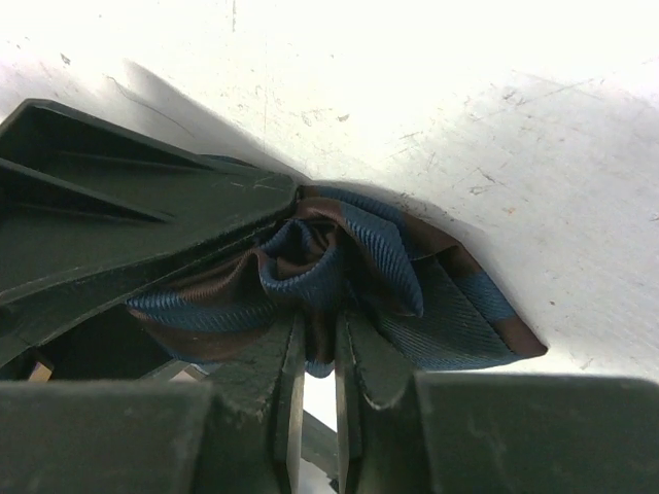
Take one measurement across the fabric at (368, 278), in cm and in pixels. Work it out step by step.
Physical size: about 9.1 cm
Opposite edges: (154, 289), (486, 273)
Size in pixels = sqrt((486 - 154)^2 + (289 - 273)^2) = 332 px
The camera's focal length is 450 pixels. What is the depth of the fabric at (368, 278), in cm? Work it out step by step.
Distance from the camera = focal length * physical size / size in pixels = 450 * 9.1 / 332 = 12.3 cm
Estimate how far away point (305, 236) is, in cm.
12.6
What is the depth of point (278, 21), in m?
0.101
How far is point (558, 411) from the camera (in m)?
0.032
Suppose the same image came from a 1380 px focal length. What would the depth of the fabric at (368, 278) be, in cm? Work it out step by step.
Distance from the camera = focal length * physical size / size in pixels = 1380 * 9.1 / 332 = 37.8 cm
